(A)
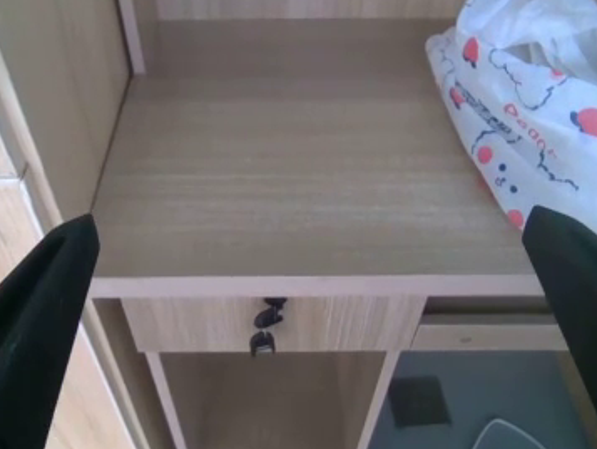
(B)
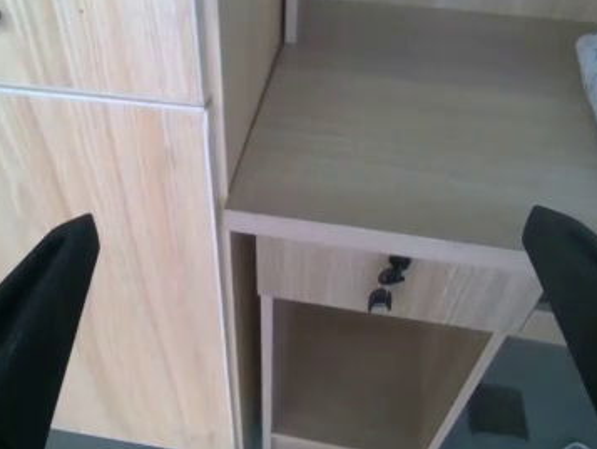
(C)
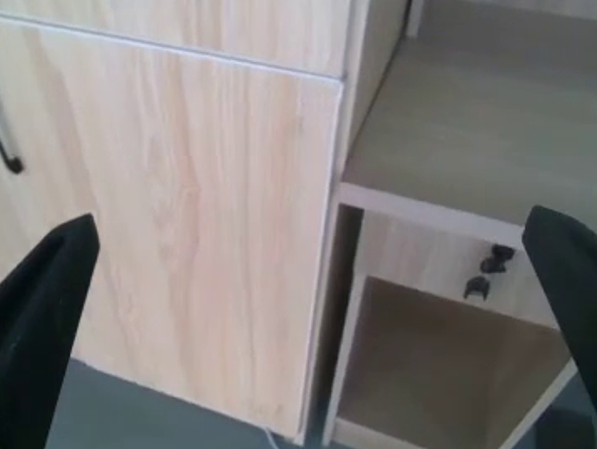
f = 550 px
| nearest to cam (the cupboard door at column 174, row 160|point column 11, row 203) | the cupboard door at column 174, row 160 |
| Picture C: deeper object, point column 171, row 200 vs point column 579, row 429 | point column 579, row 429 |
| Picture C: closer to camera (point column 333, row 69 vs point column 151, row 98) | point column 333, row 69 |
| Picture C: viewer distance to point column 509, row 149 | 576 mm |
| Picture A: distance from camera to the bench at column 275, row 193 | 510 mm |
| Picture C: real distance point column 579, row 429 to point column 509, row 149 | 736 mm |
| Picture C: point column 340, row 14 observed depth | 425 mm |
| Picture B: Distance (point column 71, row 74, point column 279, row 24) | 314 mm |
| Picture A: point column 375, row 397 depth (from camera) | 658 mm |
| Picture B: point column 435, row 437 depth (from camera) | 798 mm |
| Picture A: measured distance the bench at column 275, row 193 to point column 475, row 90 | 201 mm |
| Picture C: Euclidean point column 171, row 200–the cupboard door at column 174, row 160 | 61 mm |
